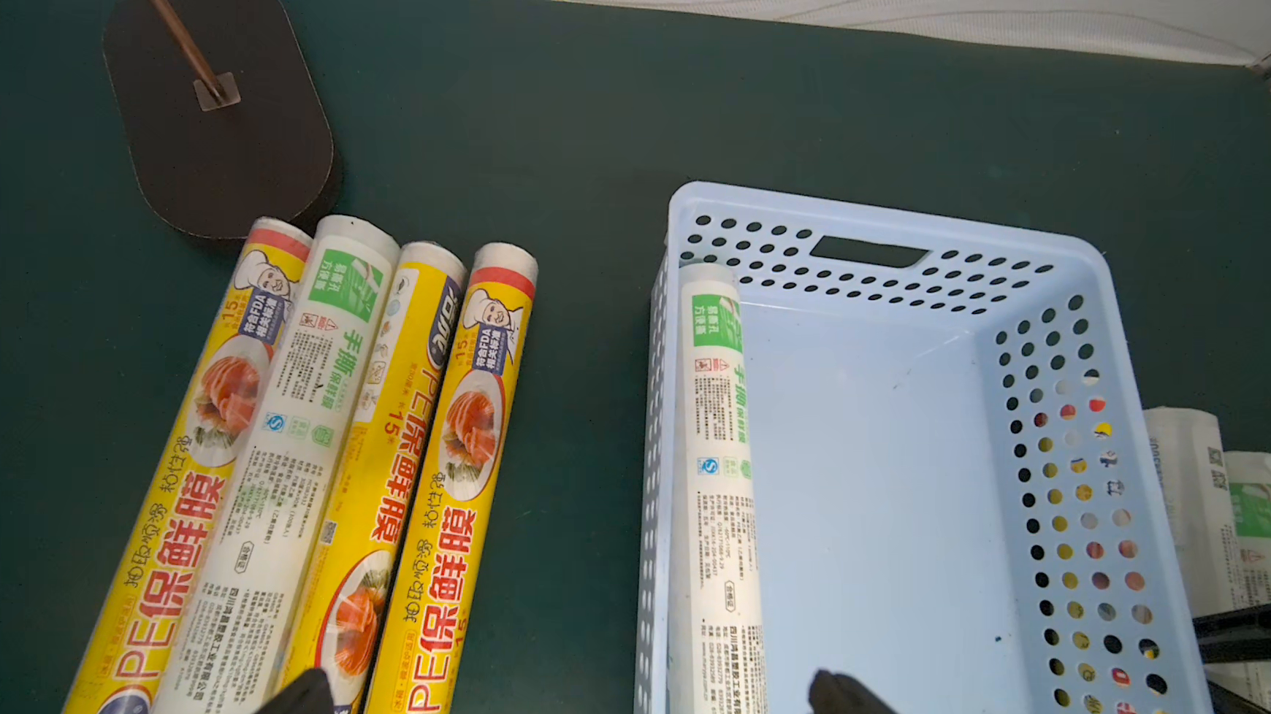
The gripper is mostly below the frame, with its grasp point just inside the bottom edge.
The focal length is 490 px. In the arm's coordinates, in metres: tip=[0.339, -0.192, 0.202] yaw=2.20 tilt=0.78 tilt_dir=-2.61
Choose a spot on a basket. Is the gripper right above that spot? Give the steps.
Basket: pixel (973, 576)
Going straight down, the gripper lands at: (548, 631)
Gap right in the image ≈ 0.259 m
Gap up in the image ≈ 0.028 m
Image right, in the arm's axes = (cos(yaw), sin(yaw)) = (cos(2.20), sin(2.20)) = (-0.589, 0.808)
Image up, in the arm's axes = (-sin(yaw), cos(yaw)) = (-0.808, -0.589)
Move = gap right × image right + gap up × image up = 0.259 × (-0.589, 0.808) + 0.028 × (-0.808, -0.589) = (-0.175, 0.193) m
New position = tip + move = (0.339, -0.192) + (-0.175, 0.193) = (0.164, 0.001) m
Distance to move = √((-0.175)² + 0.193²) = 0.261 m
Lined up (within 0.02 m)? 0.261 ≥ 0.02, so no
